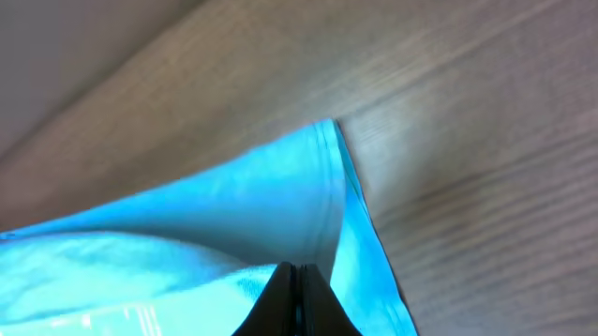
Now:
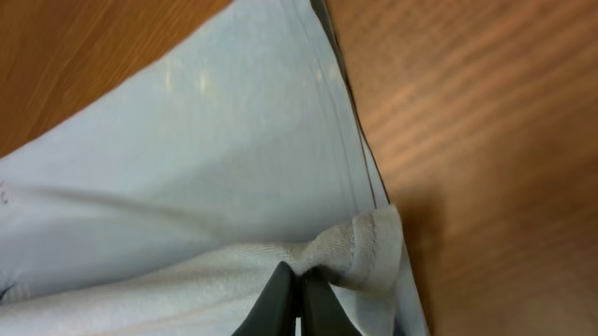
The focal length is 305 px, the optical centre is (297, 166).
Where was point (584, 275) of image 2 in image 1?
out of view
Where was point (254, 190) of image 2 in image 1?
out of view
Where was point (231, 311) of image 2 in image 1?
out of view
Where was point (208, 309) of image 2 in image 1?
out of view
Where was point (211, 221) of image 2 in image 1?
out of view
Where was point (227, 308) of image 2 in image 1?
out of view
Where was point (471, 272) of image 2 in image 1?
out of view
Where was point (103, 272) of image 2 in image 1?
out of view
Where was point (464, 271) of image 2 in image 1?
out of view
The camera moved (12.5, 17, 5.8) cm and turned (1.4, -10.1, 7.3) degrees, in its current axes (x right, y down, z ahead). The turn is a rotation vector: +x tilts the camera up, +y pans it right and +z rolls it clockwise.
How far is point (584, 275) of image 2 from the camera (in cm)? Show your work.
In image 1: out of view, so can't triangulate
Estimated depth ≈ 11.8 cm
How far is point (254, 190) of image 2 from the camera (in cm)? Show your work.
In image 1: out of view, so can't triangulate
Estimated depth ≈ 18.7 cm
